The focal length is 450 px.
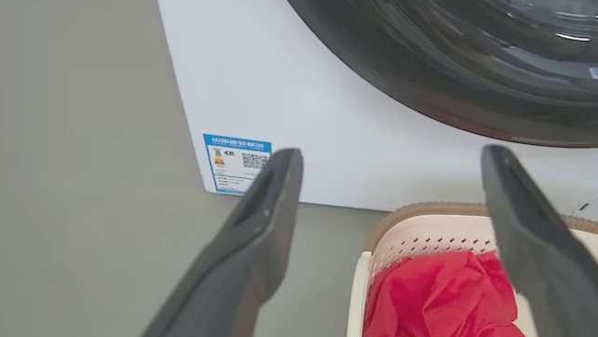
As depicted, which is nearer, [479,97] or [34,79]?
[479,97]

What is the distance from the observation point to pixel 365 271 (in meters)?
0.391

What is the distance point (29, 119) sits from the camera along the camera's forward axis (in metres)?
0.640

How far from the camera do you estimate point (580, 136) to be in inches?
14.03

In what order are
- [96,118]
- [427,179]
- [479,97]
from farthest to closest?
1. [96,118]
2. [427,179]
3. [479,97]

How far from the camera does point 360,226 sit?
0.572 meters

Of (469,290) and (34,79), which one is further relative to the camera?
(34,79)

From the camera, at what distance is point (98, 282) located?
0.527 m

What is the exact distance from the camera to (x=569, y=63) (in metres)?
0.327

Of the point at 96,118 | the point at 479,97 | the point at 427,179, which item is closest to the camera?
the point at 479,97

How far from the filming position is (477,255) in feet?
1.561

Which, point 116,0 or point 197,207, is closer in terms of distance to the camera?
point 197,207

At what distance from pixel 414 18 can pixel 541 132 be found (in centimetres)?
15.5

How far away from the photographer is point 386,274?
0.465m

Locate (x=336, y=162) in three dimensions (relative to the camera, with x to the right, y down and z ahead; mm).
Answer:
(41, -7, 502)

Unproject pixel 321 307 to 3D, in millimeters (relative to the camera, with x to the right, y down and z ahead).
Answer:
(26, 151, 514)

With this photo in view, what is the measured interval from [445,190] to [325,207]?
156 mm

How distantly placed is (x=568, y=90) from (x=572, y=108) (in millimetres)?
18

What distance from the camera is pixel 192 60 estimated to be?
0.411 meters

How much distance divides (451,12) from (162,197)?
409 mm

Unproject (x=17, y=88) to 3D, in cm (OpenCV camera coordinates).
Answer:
(-36.3, -10.8, 66.8)

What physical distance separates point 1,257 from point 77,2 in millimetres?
425

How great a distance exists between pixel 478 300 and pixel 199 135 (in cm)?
32.4
